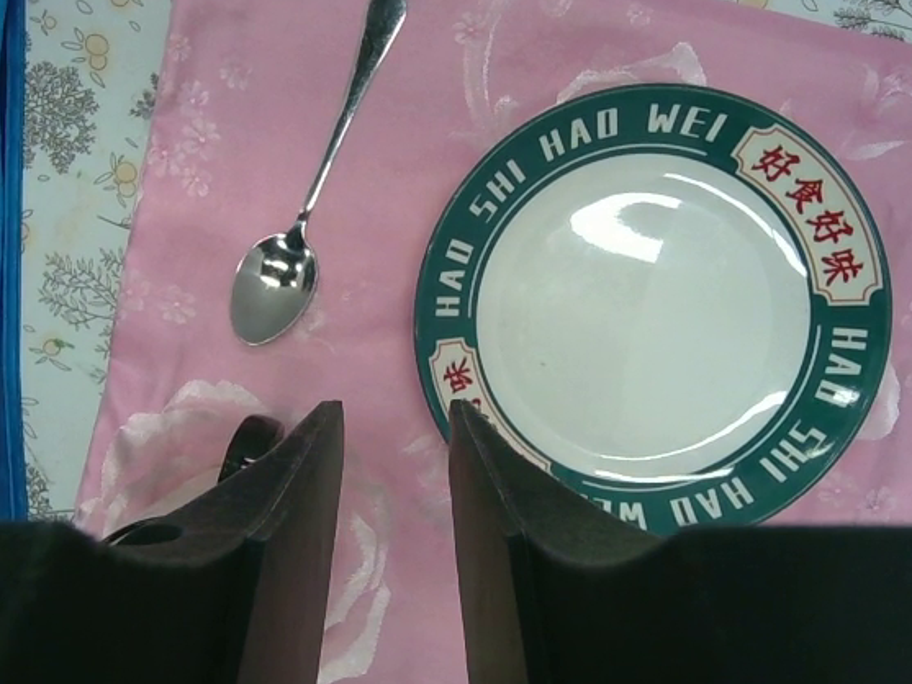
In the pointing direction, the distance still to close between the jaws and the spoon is 124 mm.
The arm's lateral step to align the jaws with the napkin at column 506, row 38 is 47 mm right.
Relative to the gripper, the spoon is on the left.
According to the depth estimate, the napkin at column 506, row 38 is 282 mm from the camera.
